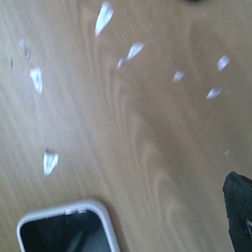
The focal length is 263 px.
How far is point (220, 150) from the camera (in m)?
0.183
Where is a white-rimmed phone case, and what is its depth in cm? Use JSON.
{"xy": [61, 210], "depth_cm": 20.3}
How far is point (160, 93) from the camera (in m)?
0.190
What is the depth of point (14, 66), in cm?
21.4
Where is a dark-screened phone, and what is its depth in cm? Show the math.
Pixel: (61, 237)
Edges: (17, 230), (114, 230)
Span in the image = 114 − 17 = 97 px
True span ≈ 7.9 cm
Depth = focal length × true span ÷ span in the image = 263 × 7.9 ÷ 97 = 21.4 cm
